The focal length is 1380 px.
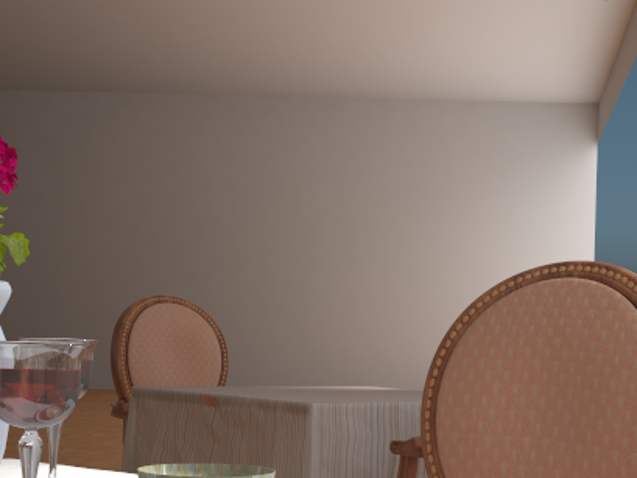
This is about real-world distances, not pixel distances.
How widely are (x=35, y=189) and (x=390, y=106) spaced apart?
4.92m

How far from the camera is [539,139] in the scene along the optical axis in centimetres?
1820

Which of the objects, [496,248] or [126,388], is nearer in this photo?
[126,388]

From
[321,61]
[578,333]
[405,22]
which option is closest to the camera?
[578,333]

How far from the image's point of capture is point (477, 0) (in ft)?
42.6

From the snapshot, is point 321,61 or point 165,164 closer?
point 321,61

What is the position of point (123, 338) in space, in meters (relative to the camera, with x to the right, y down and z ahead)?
(-0.57, 0.29, 4.12)

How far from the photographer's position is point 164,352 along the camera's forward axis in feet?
13.7

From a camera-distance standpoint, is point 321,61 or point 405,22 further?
point 321,61

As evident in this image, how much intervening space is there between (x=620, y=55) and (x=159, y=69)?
5811 millimetres

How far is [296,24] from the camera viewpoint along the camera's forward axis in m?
14.4

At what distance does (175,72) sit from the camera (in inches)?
684

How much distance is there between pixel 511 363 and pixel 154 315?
8.47 ft

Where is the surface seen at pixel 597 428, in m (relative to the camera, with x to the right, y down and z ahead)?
(0.33, 0.23, 1.62)

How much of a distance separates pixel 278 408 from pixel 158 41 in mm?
12856

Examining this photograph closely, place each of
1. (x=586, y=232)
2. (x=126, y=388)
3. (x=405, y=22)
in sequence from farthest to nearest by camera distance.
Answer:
(x=586, y=232)
(x=405, y=22)
(x=126, y=388)

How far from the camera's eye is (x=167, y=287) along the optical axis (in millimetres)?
18757

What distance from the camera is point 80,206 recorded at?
62.4 feet

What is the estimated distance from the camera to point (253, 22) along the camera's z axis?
14394 millimetres

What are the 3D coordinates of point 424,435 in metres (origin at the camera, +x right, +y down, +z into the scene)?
(0.14, 0.26, 1.79)

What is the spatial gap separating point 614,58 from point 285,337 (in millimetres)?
5948

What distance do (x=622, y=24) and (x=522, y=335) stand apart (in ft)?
40.7

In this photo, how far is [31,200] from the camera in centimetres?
1910
